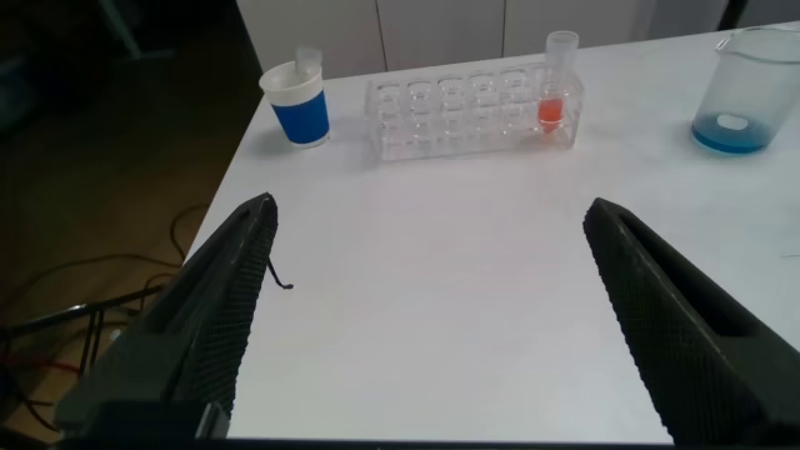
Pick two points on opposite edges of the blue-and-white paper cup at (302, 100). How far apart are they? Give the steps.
Real size ≈ 11.0 cm
Edge pixels: (283, 63), (324, 141)
Apparent size = √((324 - 283)² + (141 - 63)²) = 88 px
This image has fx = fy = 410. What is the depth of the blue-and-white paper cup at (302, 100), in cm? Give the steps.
Depth = focal length × real size / apparent size = 410 × 11.0 / 88 = 51.2 cm
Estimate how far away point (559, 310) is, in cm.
33.4
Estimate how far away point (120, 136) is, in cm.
227.0
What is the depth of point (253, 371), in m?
0.336
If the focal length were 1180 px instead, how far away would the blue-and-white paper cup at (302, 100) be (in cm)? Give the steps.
Depth = focal length × real size / apparent size = 1180 × 11.0 / 88 = 147.5 cm
